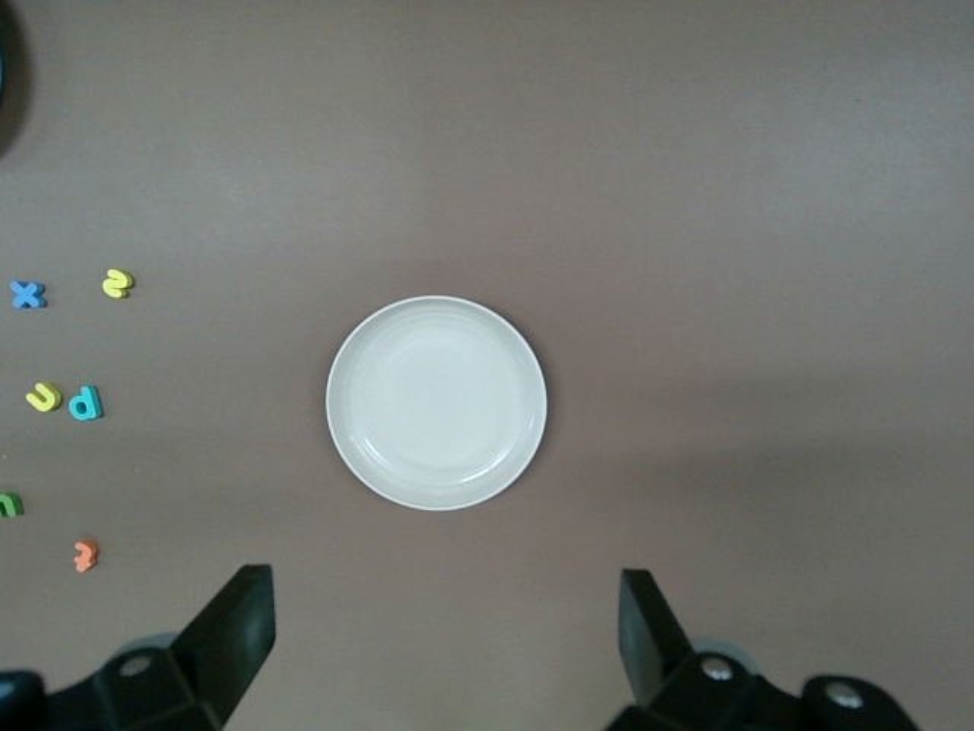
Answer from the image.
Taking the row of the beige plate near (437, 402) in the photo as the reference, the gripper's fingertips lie below it.
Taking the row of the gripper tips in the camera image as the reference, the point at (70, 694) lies below it.
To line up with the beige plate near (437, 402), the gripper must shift left.
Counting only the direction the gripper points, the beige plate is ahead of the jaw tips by 15.2 inches.
